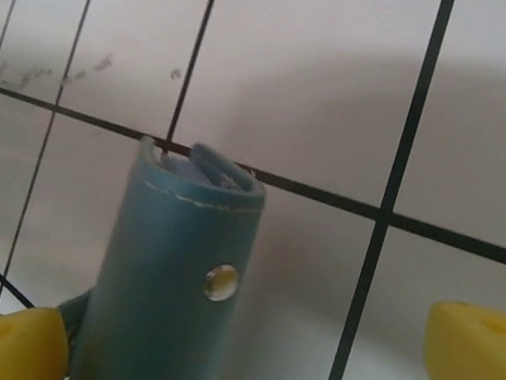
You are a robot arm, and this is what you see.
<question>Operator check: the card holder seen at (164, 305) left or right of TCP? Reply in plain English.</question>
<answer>To center on the card holder seen at (164, 305), the arm must translate left.</answer>
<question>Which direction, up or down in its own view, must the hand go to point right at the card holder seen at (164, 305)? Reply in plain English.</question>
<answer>For pointing at the card holder seen at (164, 305), the required shift in the wrist image is up.</answer>
